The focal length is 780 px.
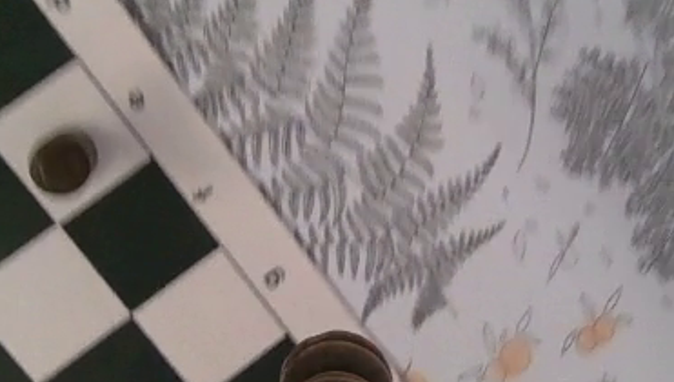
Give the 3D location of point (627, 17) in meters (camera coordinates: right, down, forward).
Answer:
(0.107, -0.063, 0.289)

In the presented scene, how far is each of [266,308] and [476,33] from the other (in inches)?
4.74

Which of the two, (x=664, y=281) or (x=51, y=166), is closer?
(x=51, y=166)

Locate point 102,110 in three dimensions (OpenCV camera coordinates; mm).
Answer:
(-74, -25, 248)

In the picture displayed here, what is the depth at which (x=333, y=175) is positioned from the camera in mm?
267

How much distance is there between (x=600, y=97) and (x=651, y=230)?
5.5 cm

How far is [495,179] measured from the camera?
0.920ft

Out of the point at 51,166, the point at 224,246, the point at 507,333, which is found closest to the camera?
the point at 51,166

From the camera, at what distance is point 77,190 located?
246mm

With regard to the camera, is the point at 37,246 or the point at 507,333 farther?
the point at 507,333

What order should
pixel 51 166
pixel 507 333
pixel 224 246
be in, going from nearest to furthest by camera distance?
pixel 51 166 → pixel 224 246 → pixel 507 333

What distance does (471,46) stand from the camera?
0.276 metres

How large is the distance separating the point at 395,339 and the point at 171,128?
0.106 meters

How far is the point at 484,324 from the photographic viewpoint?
0.282m

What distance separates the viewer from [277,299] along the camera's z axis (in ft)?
0.861

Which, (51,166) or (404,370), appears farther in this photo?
(404,370)

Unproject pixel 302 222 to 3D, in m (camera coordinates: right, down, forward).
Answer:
(-0.012, 0.011, 0.265)

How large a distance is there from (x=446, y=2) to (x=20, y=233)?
0.161 meters

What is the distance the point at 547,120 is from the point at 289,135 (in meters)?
0.095

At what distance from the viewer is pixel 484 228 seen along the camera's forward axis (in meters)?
0.280

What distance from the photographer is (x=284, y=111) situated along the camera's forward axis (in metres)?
0.263

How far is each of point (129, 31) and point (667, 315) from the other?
22.2cm

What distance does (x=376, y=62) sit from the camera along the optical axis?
269 mm
